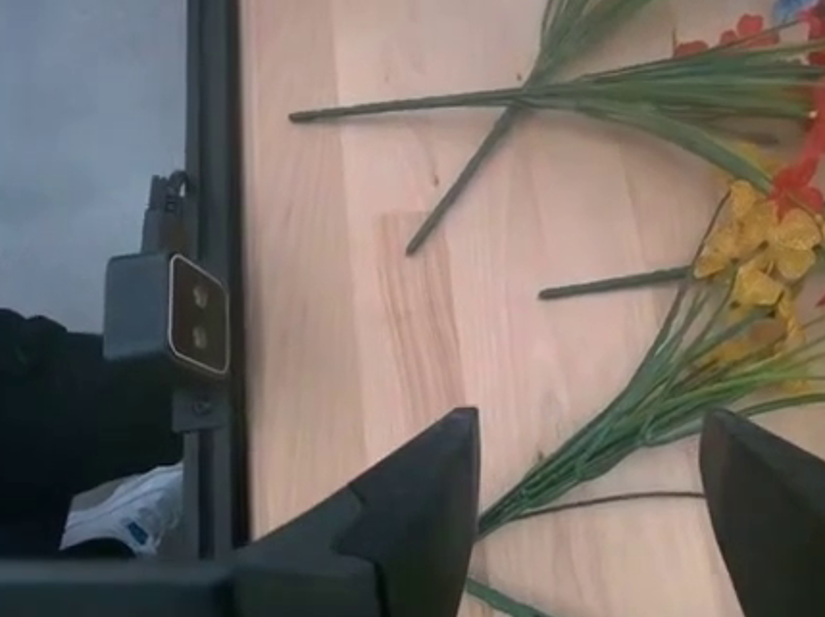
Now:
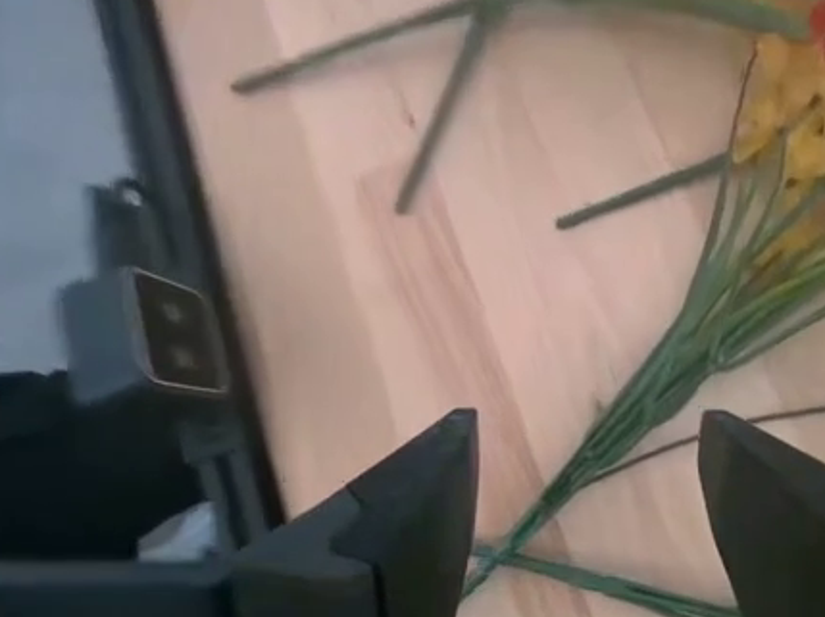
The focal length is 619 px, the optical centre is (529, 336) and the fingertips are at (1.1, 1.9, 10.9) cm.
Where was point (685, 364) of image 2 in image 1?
[618, 434]
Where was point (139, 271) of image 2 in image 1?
[180, 258]
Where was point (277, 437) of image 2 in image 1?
[257, 425]
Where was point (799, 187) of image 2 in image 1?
[740, 309]
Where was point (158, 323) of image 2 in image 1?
[186, 305]
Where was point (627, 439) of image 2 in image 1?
[558, 487]
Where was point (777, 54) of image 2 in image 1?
[745, 199]
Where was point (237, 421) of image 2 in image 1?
[227, 403]
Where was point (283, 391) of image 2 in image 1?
[270, 384]
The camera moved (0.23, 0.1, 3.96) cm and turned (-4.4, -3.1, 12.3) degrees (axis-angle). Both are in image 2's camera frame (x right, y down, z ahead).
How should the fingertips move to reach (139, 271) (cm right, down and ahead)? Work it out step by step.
In image 1: (180, 258)
Lens distortion: small
Corrected for the turn = (180, 258) rotated by (4.4, 3.1, -12.3) degrees = (207, 284)
Parallax in x = 207 − 139 = 68 px
Pixels from centre = 207 − 529 = -322 px
Depth = (focal length × move right − pixels from centre × move ahead) ÷ parallax = (619 × 0.23 − (-322) × 3.96) ÷ 68 = (142.37 − (-1275.12)) ÷ 68 = 1417.49 ÷ 68 = 20.8 cm
Right of the camera = (x − centre x) × depth ÷ focal length = (139 − 529) × 20.8 ÷ 619 = -13.1 cm
Down from the camera = (y − centre y) × depth ÷ focal length = (271 − 336) × 20.8 ÷ 619 = -2.2 cm
Offset = (right, down, depth) − fingertips = (-13.1, -2.2, 20.8) − (1.1, 1.9, 10.9) = (-14.2, -4.1, 9.9) cm
Is that point where the fingertips would close? no
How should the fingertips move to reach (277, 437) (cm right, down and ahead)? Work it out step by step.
In image 1: (257, 425)
Lens distortion: small
Corrected for the turn = (257, 425) rotated by (4.4, 3.1, -12.3) degrees = (318, 426)
Parallax in x = 318 − 277 = 41 px
Pixels from centre = 318 − 529 = -211 px
Depth = (focal length × move right − pixels from centre × move ahead) ÷ parallax = (619 × 0.23 − (-211) × 3.96) ÷ 41 = (142.37 − (-835.56)) ÷ 41 = 977.93 ÷ 41 = 23.9 cm
Right of the camera = (x − centre x) × depth ÷ focal length = (277 − 529) × 23.9 ÷ 619 = -9.7 cm
Down from the camera = (y − centre y) × depth ÷ focal length = (437 − 336) × 23.9 ÷ 619 = 3.9 cm
Offset = (right, down, depth) − fingertips = (-9.7, 3.9, 23.9) − (1.1, 1.9, 10.9) = (-10.8, 2.0, 13.0) cm
Is that point where the fingertips would close? no
